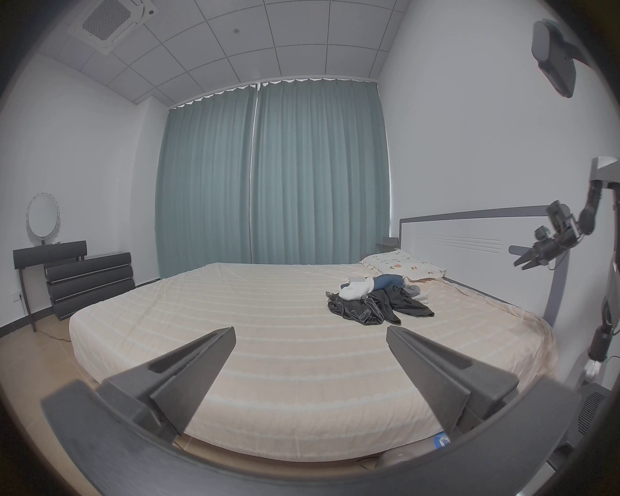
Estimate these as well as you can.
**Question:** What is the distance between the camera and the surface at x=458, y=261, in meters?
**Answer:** I'd estimate 0.810 m.

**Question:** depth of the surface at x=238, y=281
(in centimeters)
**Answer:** Close to 107.8 cm.

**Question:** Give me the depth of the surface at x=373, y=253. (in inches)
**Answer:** The depth is 78.9 in.

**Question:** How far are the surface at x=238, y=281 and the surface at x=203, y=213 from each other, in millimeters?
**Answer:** 1458 mm

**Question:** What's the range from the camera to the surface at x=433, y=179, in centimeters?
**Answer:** I'd say 104.0 cm.

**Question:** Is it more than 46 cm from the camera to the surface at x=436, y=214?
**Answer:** Yes

